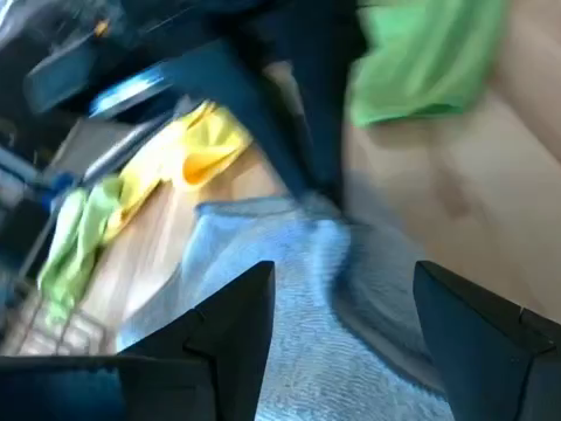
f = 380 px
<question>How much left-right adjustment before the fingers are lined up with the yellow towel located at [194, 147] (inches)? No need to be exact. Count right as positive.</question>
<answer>-6</answer>
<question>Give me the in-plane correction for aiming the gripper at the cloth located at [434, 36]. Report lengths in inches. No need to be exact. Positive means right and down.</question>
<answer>3, -3</answer>
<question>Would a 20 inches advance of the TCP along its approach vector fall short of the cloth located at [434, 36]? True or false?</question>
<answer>false</answer>
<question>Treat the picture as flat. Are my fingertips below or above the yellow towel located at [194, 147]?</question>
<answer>below</answer>
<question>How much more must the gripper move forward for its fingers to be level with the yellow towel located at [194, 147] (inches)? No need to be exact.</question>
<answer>14</answer>
